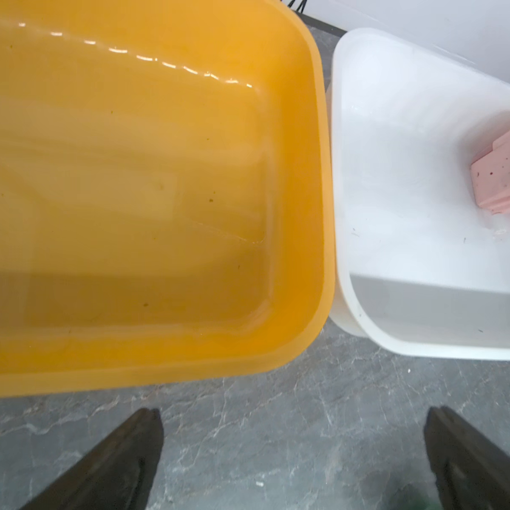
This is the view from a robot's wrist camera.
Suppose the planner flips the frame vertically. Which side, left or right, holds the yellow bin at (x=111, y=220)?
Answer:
left
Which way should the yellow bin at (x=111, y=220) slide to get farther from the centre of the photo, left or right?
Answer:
left
